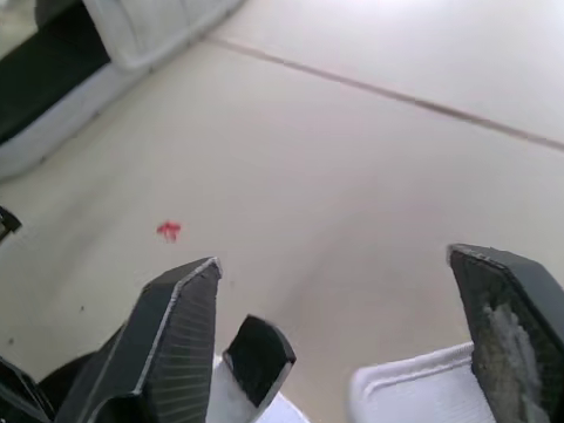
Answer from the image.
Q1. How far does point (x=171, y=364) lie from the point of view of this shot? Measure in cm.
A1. Approximately 6.8cm.

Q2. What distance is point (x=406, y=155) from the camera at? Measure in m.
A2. The camera is 0.210m from point (x=406, y=155).

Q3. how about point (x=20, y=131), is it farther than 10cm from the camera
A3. Yes

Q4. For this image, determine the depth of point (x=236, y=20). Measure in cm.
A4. Somewhere near 30.5cm.

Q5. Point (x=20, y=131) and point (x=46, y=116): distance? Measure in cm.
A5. Roughly 1.7cm.

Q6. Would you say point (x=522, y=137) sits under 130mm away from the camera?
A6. No

